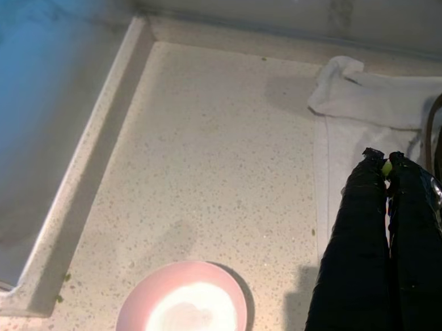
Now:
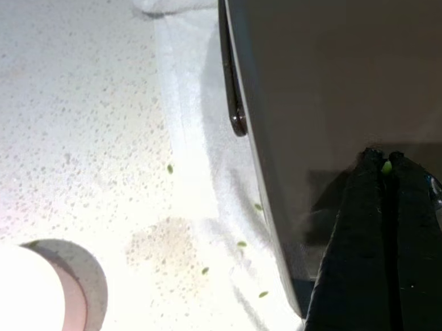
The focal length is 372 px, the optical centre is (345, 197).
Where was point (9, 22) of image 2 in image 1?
[212, 92]
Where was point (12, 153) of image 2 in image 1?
[199, 190]
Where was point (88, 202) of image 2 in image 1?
[249, 242]
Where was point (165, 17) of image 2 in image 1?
[326, 117]
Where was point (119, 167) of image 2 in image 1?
[275, 220]
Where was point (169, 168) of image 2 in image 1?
[312, 231]
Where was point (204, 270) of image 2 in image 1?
hidden
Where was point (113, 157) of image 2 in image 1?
[272, 211]
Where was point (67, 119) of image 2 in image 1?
[242, 173]
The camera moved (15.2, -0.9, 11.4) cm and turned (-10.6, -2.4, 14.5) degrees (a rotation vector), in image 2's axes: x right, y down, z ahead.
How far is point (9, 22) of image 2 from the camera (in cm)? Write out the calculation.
In image 1: (212, 92)
Lens distortion: small
Without the rotation = (212, 92) rotated by (10.6, 2.4, -14.5) degrees = (190, 54)
Disparity in x = 190 - 9 = 181 px
Pixels from centre = 190 - 345 = -155 px
Depth = (focal length × move right - pixels from centre × move ahead) / disparity = (372 × 15.2 - (-155) × 11.4) / 181 = (5654.4 - (-1767)) / 181 = 7421.4 / 181 = 41.0 cm
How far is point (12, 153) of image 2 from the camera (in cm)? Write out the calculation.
In image 1: (199, 190)
Lens distortion: small
Without the rotation = (199, 190) rotated by (10.6, 2.4, -14.5) degrees = (209, 157)
Disparity in x = 209 - 12 = 197 px
Pixels from centre = 209 - 345 = -136 px
Depth = (focal length × move right - pixels from centre × move ahead) / disparity = (372 × 15.2 - (-136) × 11.4) / 197 = (5654.4 - (-1550.4)) / 197 = 7204.8 / 197 = 36.6 cm
